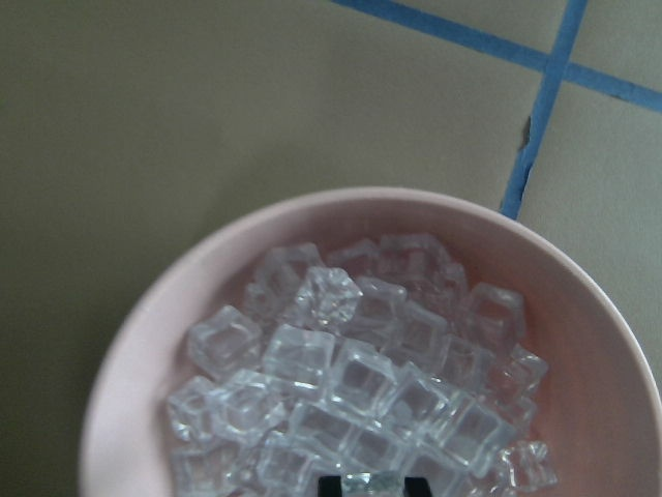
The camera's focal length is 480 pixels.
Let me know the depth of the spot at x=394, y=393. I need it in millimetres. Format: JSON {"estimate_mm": 194}
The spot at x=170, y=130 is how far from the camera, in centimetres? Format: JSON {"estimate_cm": 25.1}
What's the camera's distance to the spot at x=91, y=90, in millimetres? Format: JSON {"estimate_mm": 249}
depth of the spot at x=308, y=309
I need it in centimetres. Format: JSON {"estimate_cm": 19.8}
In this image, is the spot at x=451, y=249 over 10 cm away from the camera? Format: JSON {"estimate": true}
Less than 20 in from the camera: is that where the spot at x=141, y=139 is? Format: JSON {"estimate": true}
